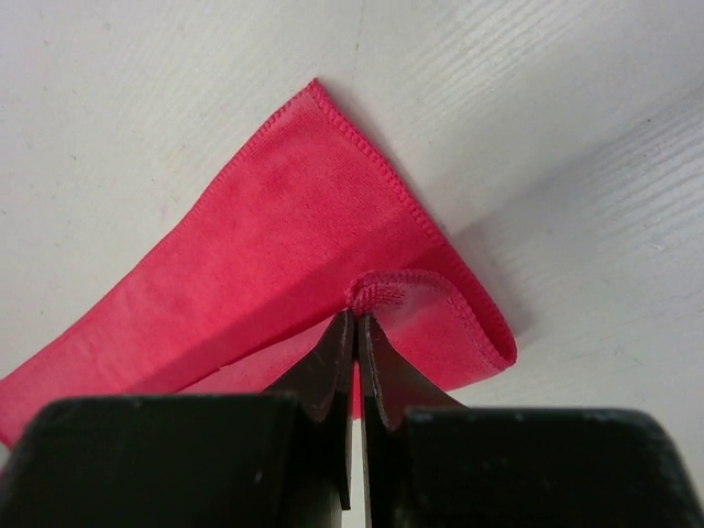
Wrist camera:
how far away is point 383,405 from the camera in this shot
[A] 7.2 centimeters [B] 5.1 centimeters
[A] 7.2 centimeters
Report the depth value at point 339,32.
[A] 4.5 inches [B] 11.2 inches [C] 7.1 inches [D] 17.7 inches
[C] 7.1 inches
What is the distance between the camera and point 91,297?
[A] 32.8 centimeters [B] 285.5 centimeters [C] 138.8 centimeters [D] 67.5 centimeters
[A] 32.8 centimeters
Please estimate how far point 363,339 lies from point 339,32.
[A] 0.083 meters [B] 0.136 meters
[B] 0.136 meters
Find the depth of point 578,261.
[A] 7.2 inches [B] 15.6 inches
[A] 7.2 inches
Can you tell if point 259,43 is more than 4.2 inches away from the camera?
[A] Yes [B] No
[A] Yes
